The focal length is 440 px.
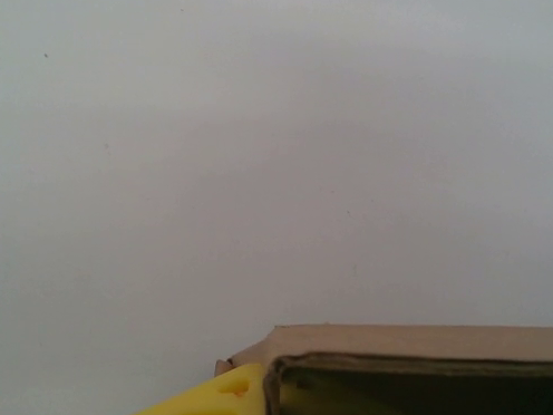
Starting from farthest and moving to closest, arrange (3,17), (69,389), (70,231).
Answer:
(3,17) → (70,231) → (69,389)

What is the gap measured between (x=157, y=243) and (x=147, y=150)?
0.153ft

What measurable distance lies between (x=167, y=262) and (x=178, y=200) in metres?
0.030

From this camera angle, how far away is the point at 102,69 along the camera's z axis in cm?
21.8

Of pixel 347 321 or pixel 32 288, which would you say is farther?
pixel 347 321

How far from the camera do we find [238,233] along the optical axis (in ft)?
0.655

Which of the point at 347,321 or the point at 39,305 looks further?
the point at 347,321

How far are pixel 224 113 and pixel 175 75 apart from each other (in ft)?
0.107

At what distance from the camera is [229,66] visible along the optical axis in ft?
0.770

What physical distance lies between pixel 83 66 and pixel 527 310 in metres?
0.252

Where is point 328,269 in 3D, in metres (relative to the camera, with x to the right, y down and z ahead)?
(0.024, 0.029, 0.202)

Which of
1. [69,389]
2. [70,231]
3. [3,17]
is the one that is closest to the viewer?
[69,389]

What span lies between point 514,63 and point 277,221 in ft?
0.643

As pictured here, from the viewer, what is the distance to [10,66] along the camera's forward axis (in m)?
0.208

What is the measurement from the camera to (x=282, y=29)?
0.828 feet

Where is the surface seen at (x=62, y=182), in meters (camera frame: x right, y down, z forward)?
(-0.095, -0.011, 0.192)

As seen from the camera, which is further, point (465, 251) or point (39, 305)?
point (465, 251)

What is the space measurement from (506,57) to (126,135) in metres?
0.239

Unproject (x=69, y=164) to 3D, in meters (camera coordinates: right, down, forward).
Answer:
(-0.093, -0.019, 0.195)

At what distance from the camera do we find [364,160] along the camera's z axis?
230 millimetres

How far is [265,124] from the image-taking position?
0.225 metres

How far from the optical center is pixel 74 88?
8.28 inches

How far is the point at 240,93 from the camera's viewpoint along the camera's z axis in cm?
23.0
